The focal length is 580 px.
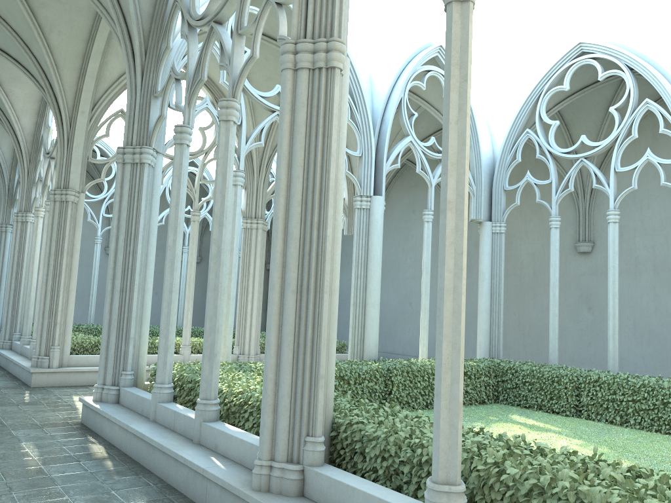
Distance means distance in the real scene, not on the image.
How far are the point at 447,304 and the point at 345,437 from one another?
187 cm

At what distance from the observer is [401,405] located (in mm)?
10306

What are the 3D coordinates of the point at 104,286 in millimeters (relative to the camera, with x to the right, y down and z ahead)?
(-9940, 1509, 25008)

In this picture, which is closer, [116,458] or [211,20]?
[116,458]

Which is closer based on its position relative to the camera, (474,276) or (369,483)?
(369,483)

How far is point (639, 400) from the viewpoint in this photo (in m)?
9.88

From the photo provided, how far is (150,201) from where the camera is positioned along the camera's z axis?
8.72 metres

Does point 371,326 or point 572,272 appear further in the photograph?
point 572,272

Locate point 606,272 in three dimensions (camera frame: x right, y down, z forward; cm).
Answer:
(737, 56, 1581)

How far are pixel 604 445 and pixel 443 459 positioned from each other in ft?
19.5

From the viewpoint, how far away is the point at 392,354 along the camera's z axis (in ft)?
72.3

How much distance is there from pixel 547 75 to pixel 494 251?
4095 mm

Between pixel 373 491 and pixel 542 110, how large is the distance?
36.8ft

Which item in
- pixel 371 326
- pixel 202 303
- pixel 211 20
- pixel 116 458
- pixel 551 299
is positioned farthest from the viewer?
pixel 202 303

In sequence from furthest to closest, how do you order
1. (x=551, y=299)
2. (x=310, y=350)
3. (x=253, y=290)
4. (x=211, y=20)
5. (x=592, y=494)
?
1. (x=253, y=290)
2. (x=551, y=299)
3. (x=211, y=20)
4. (x=310, y=350)
5. (x=592, y=494)

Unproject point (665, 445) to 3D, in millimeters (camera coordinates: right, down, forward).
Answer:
(4830, 2844, 8507)

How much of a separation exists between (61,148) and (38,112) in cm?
418

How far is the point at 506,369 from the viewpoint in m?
12.0

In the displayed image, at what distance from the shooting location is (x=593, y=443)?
27.5 feet

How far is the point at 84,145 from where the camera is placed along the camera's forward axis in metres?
12.6

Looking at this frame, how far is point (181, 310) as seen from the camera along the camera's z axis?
74.3ft

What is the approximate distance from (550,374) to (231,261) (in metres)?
6.36

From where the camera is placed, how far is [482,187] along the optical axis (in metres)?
13.4
